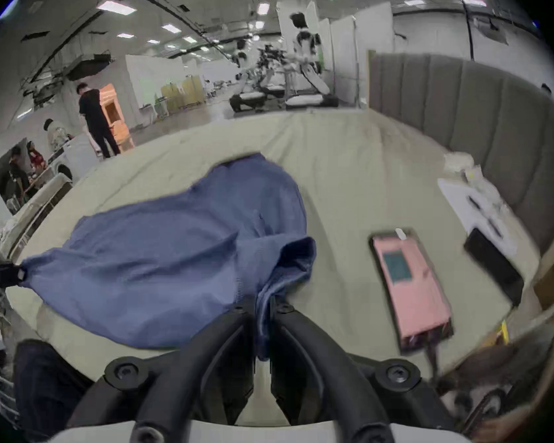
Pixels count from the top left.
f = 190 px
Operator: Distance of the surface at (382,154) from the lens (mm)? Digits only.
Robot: 426
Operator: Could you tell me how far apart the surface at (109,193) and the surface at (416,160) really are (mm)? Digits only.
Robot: 964
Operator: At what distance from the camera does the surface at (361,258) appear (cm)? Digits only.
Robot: 22.6
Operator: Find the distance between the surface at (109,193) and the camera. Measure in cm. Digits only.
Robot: 47.1
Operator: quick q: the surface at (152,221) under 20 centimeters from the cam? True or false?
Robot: False.
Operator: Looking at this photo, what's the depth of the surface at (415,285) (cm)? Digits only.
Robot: 17.8
